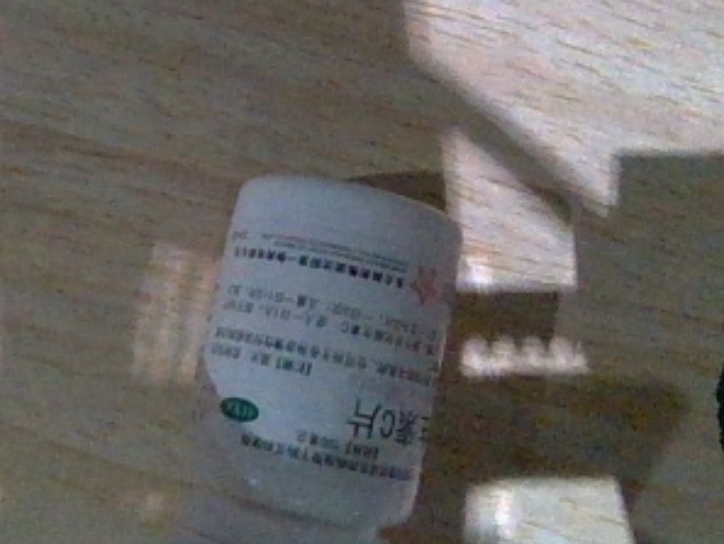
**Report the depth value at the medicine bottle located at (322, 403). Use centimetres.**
Around 11.3 centimetres.

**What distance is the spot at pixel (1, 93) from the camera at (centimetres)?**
Maybe 14.2 centimetres.

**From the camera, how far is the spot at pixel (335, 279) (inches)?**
Around 4.5 inches.

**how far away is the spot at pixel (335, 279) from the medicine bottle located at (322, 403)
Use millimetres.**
The distance is about 14 millimetres.

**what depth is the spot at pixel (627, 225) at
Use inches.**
Its depth is about 5.9 inches.

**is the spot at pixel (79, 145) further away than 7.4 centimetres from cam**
yes

